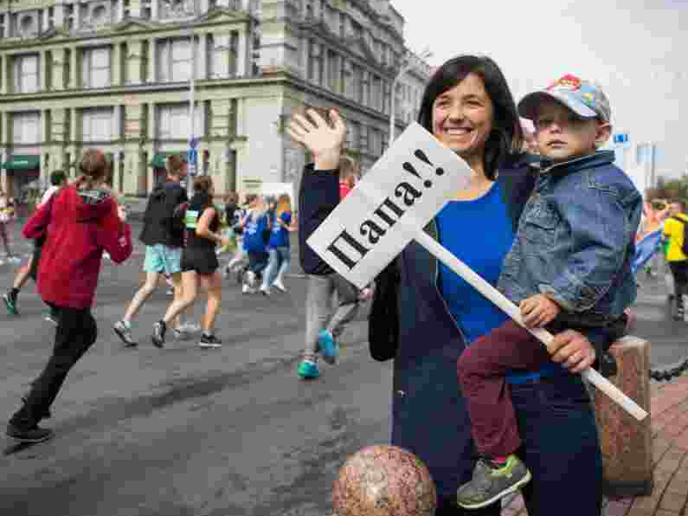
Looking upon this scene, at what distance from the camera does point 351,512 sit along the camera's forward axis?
1.56 metres

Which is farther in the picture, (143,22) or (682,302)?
(143,22)

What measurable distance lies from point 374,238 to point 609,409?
9.17ft

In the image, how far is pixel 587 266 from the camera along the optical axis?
1775mm

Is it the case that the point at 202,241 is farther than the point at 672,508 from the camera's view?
Yes

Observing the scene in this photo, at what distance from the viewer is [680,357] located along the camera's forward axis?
813 centimetres

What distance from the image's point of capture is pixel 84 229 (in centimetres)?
490

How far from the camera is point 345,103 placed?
162ft

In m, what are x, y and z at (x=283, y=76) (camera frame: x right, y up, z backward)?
(-3.71, 11.06, -40.48)

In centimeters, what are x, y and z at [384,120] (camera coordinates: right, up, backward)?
(351, 1188, -5778)

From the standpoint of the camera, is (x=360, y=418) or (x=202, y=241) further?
(x=202, y=241)

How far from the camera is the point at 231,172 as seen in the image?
139 feet

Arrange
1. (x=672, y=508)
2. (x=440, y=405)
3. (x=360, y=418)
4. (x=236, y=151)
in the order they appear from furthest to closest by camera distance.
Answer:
(x=236, y=151)
(x=360, y=418)
(x=672, y=508)
(x=440, y=405)

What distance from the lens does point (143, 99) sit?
44.0 metres

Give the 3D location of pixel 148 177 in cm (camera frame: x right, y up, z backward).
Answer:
(-1311, 536, -4404)

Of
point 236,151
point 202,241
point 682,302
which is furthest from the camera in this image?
point 236,151

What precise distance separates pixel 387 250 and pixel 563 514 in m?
0.88

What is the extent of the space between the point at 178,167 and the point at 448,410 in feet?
22.3

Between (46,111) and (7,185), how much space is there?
6.75 meters

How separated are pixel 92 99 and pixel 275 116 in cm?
1447

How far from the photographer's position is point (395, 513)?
1.53 meters

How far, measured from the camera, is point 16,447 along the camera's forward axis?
4.45 meters

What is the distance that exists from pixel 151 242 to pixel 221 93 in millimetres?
35834
